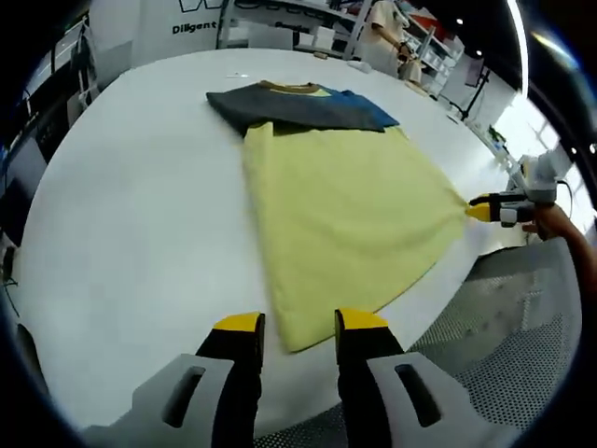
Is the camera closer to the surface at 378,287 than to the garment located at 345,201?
yes

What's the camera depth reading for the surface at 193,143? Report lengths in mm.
200 millimetres

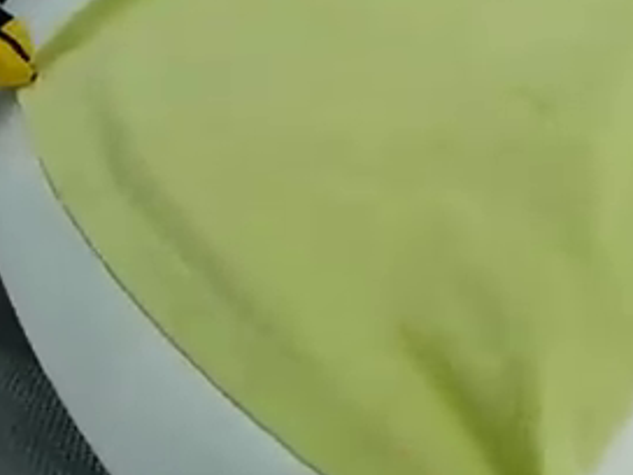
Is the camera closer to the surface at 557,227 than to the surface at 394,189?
yes

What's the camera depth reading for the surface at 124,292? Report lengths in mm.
171 millimetres

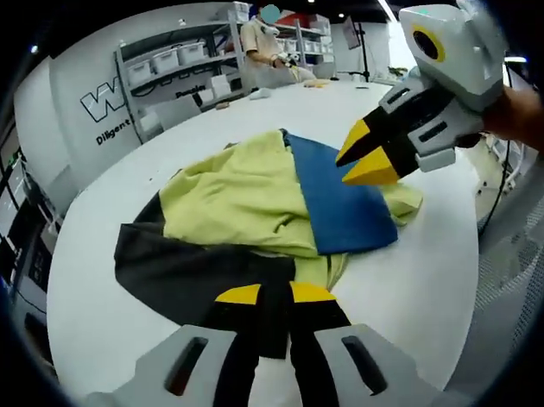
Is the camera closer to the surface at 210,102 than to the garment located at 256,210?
no

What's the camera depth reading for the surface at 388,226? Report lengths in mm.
153 millimetres

